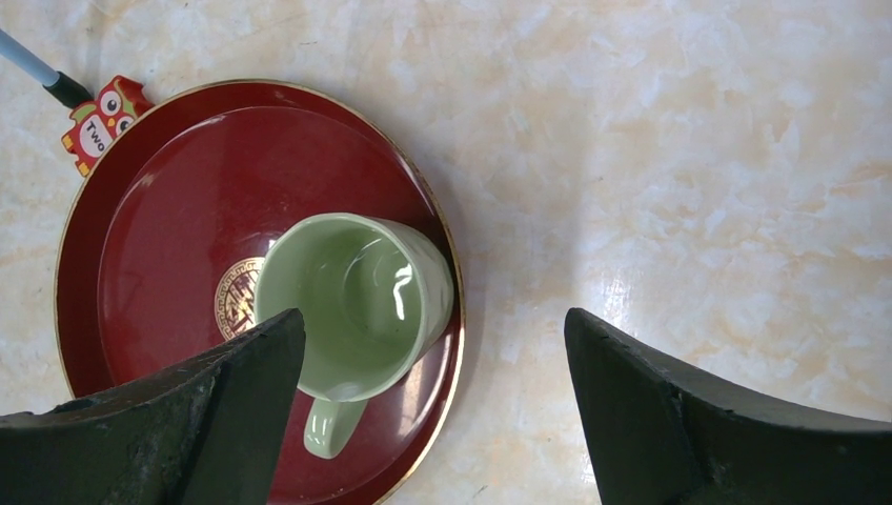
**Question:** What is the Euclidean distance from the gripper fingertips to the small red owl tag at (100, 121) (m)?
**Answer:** About 0.32 m from the small red owl tag at (100, 121).

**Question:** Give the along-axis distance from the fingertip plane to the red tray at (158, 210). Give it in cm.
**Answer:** Approx. 16 cm.

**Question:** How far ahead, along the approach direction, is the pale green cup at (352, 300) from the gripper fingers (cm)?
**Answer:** 9 cm or so.

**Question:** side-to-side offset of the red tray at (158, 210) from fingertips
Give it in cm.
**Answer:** My estimate is 21 cm left.

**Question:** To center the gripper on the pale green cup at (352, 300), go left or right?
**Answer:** From what I can see, left.

